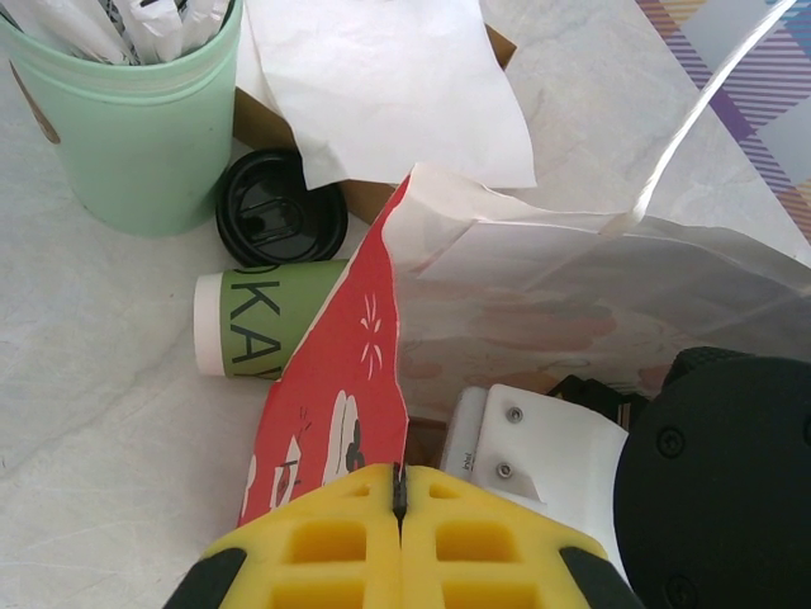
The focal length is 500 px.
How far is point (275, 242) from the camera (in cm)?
35.0
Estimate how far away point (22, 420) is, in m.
0.283
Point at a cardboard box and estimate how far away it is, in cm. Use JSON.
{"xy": [260, 127], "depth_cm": 35.5}
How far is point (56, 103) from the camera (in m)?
0.227
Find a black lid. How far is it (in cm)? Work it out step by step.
Position in the image: (274, 221)
Edge pixels: (217, 212), (343, 200)
Span in pixels = √((343 - 217)² + (212 - 200)²) = 127 px
Real span ≈ 8.7 cm
Depth = focal length · real span / span in pixels = 500 · 8.7 / 127 = 34.3 cm
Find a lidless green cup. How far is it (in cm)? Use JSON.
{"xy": [255, 314], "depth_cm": 27.7}
